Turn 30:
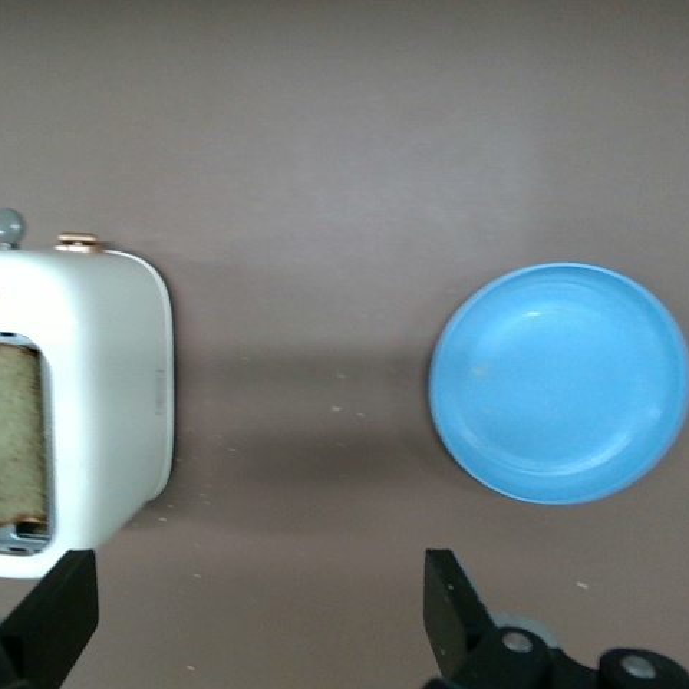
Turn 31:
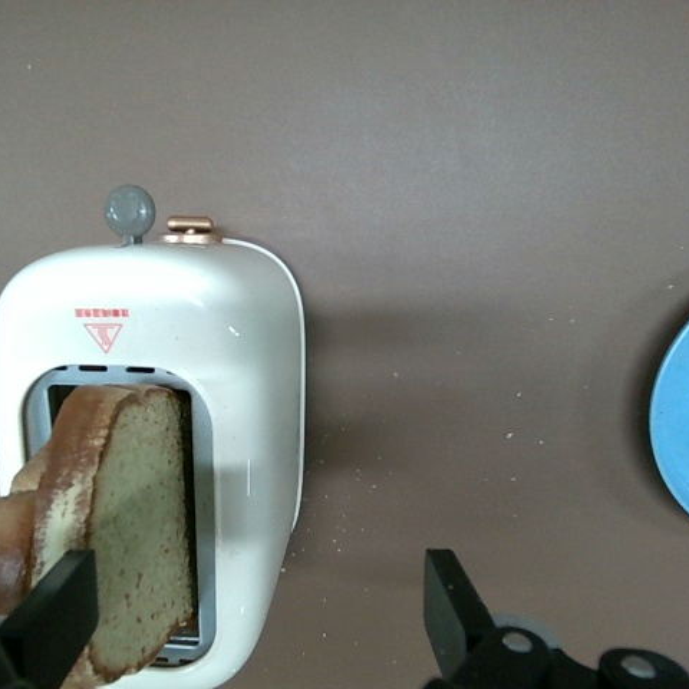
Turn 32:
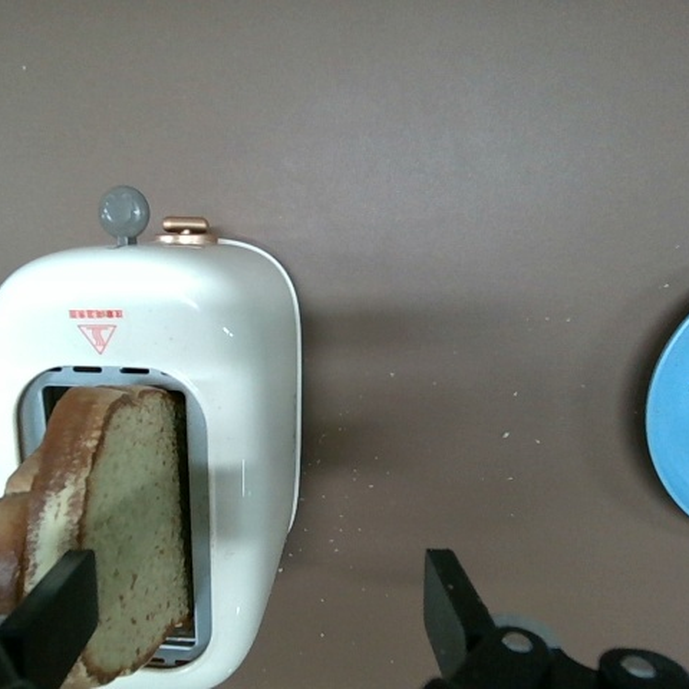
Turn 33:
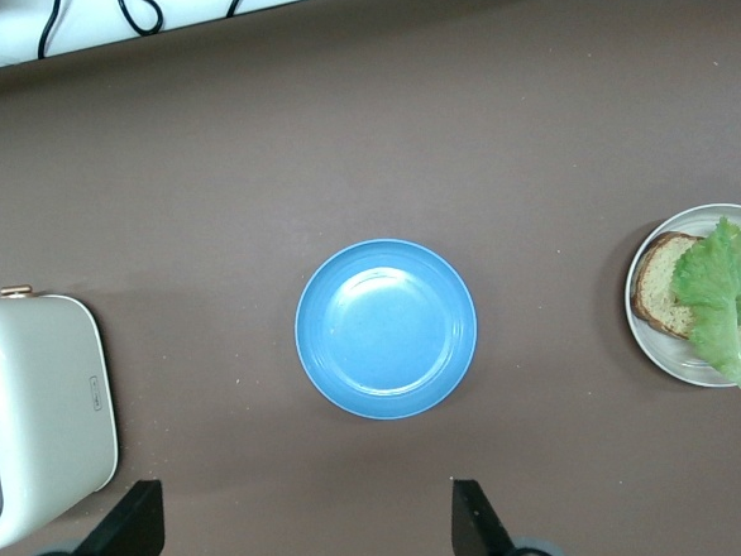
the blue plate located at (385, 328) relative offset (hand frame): right: 6 cm, up: 0 cm, forward: 39 cm
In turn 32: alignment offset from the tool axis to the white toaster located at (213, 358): left: 3 cm, up: 5 cm
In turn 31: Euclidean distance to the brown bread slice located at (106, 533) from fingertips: 6 cm
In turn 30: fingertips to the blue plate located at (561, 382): 38 cm
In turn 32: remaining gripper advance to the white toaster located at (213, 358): 8 cm
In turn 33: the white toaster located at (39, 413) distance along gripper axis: 27 cm
